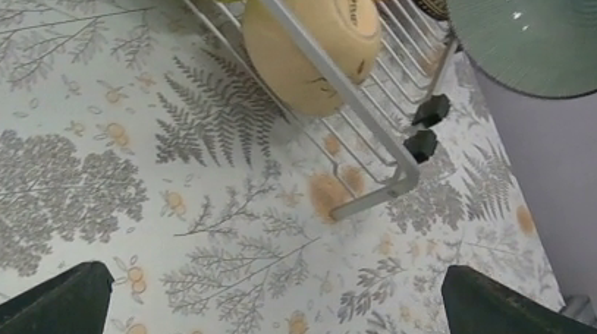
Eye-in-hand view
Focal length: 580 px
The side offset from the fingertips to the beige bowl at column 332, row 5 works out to 3.5 centimeters to the right.
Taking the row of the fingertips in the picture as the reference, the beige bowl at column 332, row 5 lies above it.
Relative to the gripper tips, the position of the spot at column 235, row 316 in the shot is lower.
